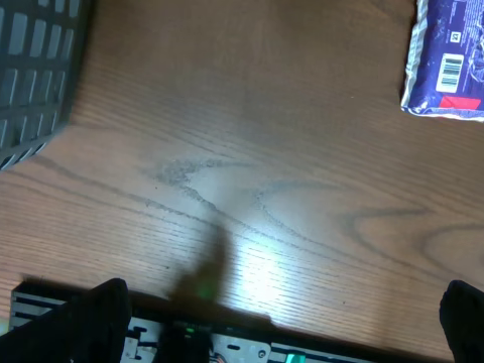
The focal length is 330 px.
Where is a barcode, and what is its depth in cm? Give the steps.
Position in the image: (453, 59)
Endpoints: (446, 91), (453, 55)
Size in pixels = √((453 − 446)² + (91 − 55)²) = 37 px
Actual size ≈ 3.2 cm
Depth = focal length × actual size ÷ size in pixels = 330 × 3.2 ÷ 37 = 28.5 cm
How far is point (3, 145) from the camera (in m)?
0.233
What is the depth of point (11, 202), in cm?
35.1
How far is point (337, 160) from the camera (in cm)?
36.7
